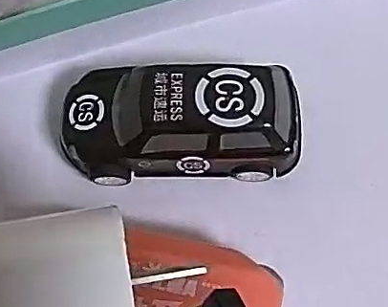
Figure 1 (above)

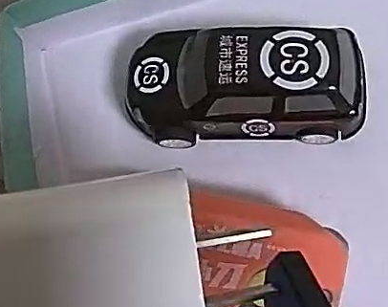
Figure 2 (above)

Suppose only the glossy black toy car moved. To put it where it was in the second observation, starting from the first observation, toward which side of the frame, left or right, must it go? right
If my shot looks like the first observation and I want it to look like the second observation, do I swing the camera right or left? left
